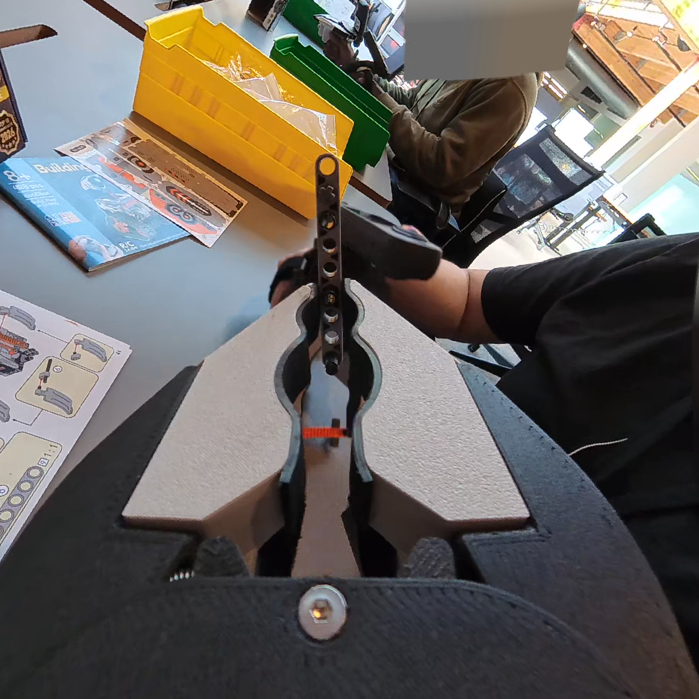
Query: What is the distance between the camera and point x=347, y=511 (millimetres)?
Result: 337 millimetres
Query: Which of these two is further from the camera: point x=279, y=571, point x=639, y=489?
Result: point x=639, y=489
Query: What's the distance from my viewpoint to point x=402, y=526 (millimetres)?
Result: 71 millimetres
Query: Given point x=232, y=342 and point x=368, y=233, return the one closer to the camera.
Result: point x=232, y=342
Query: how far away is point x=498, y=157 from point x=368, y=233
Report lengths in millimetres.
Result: 1068 millimetres
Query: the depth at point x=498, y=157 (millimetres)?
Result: 1144 millimetres
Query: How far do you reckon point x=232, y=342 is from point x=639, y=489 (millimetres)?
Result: 354 millimetres
